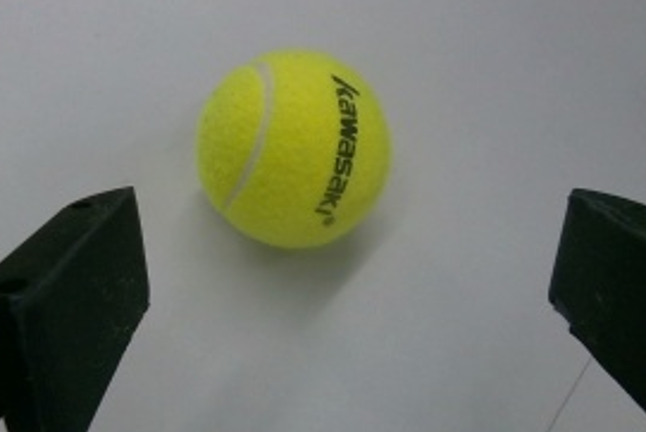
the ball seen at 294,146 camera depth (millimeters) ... 149
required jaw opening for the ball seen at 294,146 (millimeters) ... 61
